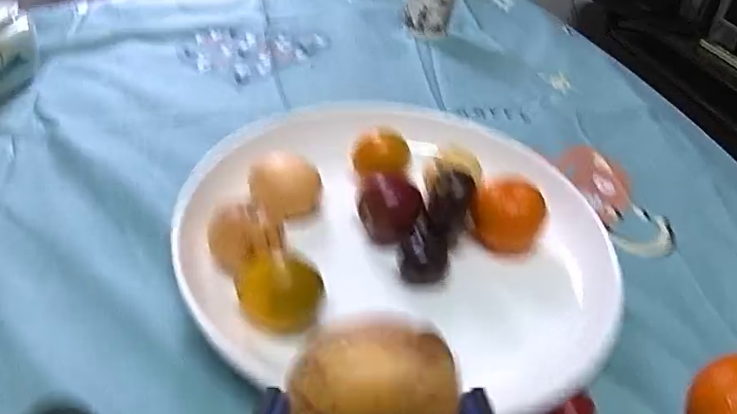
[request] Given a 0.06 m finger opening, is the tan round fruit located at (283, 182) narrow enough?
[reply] yep
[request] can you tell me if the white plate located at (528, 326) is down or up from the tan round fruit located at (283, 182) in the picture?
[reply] down
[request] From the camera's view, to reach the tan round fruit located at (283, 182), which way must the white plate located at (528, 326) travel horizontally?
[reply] left
